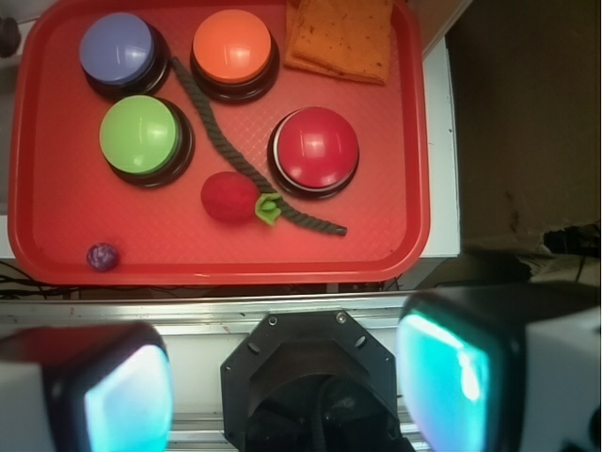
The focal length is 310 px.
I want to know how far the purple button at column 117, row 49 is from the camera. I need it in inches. approx. 10.5 inches
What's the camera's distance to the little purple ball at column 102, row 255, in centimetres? approx. 27.4 centimetres
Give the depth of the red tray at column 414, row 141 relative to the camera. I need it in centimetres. approx. 30.2 centimetres
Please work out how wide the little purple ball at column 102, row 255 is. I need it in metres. approx. 0.027 metres
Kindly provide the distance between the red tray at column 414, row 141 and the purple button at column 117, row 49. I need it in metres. approx. 0.292 metres
